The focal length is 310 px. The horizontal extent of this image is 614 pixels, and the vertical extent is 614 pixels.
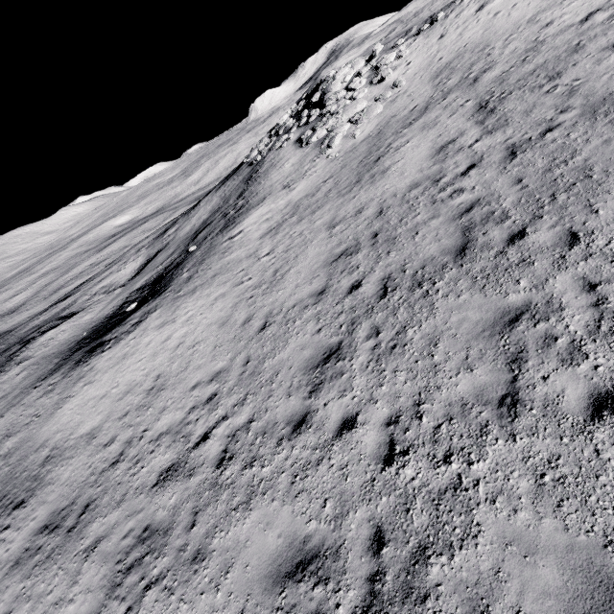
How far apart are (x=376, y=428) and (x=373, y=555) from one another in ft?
6.45

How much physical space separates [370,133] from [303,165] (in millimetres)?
4364

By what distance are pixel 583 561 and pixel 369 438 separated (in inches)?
123

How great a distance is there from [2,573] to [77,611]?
368 centimetres

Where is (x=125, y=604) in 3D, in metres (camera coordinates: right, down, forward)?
(-3.57, 5.86, 6.04)

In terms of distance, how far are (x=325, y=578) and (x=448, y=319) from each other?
522cm

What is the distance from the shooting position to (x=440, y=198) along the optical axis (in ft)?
31.9

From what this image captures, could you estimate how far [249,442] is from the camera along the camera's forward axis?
731cm

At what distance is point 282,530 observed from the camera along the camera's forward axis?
18.4 ft

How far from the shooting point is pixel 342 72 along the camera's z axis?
69.6 feet

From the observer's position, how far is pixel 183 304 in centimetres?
1412

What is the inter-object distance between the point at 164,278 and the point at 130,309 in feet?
8.92

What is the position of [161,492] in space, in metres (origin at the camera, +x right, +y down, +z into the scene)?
(-3.60, 4.60, 7.60)

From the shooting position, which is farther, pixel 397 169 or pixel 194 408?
pixel 397 169

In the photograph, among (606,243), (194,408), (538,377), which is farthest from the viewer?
(194,408)

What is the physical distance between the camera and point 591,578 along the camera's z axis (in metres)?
3.54

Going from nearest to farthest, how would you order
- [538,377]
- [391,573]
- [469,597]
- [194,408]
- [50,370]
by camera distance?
[469,597], [391,573], [538,377], [194,408], [50,370]

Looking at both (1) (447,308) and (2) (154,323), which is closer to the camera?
(1) (447,308)

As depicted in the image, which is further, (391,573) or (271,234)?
(271,234)

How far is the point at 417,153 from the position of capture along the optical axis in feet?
39.9

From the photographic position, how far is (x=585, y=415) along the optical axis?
454 centimetres

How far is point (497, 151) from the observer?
9.77 m

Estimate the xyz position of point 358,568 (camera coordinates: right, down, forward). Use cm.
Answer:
(78, 398, 468)
